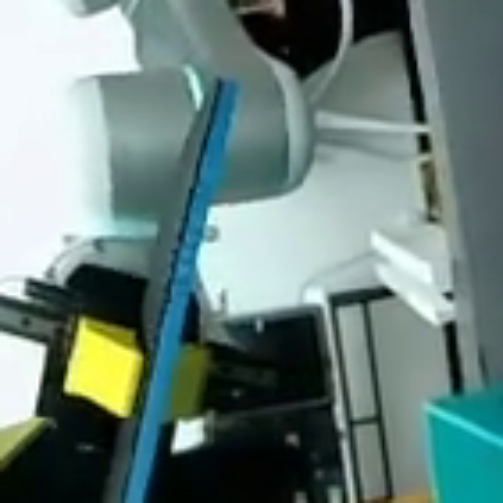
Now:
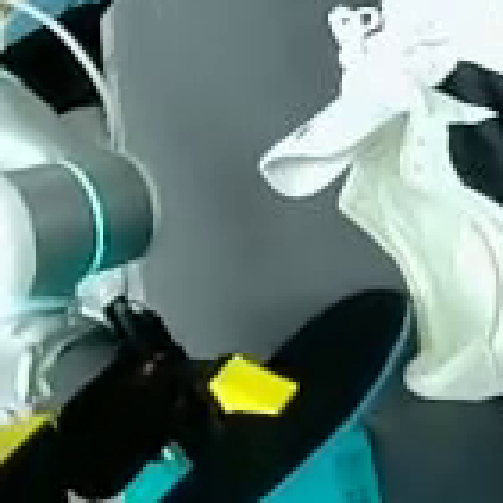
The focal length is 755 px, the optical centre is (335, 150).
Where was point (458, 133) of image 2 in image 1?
out of view
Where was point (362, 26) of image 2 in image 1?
out of view
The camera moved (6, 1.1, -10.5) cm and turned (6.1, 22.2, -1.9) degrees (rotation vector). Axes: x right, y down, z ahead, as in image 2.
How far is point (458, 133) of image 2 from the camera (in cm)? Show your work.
In image 1: out of view, so can't triangulate
Depth ≈ 39.2 cm
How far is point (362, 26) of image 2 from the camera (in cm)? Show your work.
In image 1: out of view, so can't triangulate
Depth ≈ 45.2 cm
